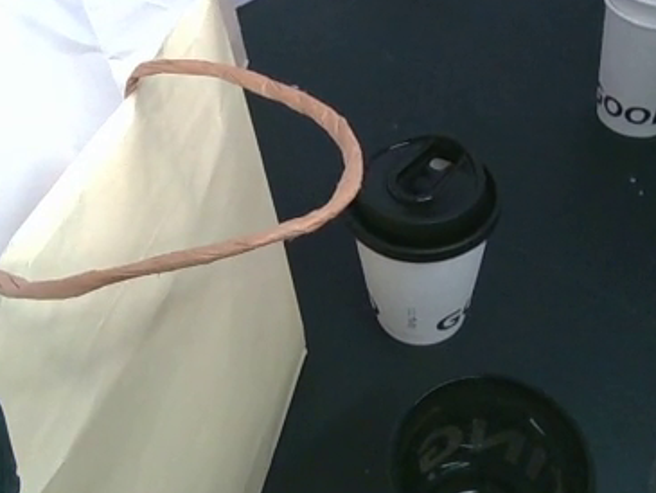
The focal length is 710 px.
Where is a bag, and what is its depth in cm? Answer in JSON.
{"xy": [142, 391], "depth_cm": 23.6}
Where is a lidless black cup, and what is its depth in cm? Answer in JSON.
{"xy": [491, 459], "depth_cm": 37.0}
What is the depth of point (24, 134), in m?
0.321
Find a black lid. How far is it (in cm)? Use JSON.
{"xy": [426, 204], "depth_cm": 37.7}
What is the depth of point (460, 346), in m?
0.453
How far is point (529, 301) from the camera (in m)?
0.473
